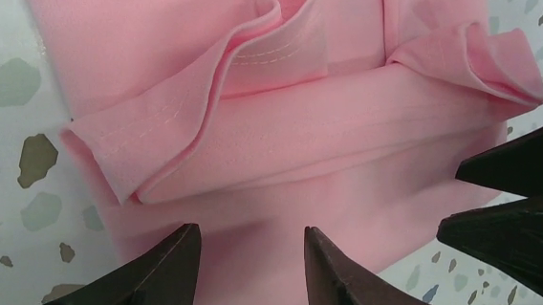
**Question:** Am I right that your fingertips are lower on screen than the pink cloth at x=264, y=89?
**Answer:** Yes.

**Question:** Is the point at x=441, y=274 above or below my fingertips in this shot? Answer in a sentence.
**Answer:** The point at x=441, y=274 appears below the fingertips in the shot.

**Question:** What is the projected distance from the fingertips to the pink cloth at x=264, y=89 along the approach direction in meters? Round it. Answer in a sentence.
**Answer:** The gripper's remaining advance to be level with the pink cloth is 0.05 meters.

